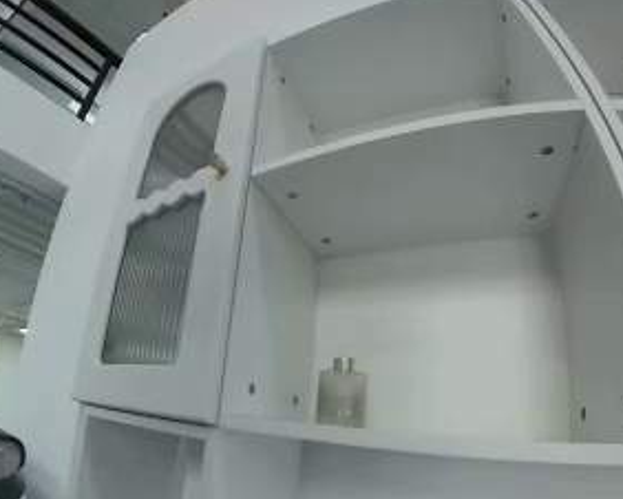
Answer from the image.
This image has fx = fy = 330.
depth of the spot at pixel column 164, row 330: 378mm
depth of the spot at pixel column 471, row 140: 379mm
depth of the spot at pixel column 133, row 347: 392mm
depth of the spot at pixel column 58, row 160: 1506mm
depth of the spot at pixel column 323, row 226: 537mm
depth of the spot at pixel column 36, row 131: 1409mm
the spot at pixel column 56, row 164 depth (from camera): 1487mm
